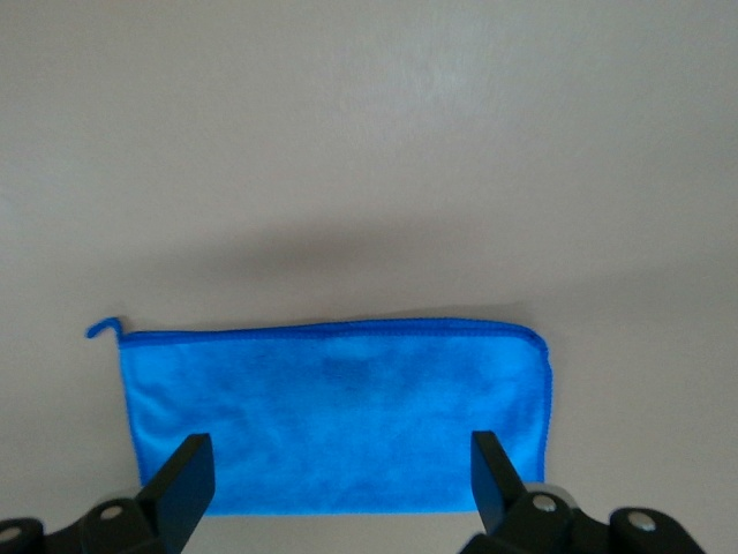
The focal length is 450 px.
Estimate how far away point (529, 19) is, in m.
0.25
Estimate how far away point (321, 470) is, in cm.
32.7
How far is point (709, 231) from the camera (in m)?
0.28
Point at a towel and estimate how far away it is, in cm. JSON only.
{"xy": [352, 416], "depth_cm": 31.5}
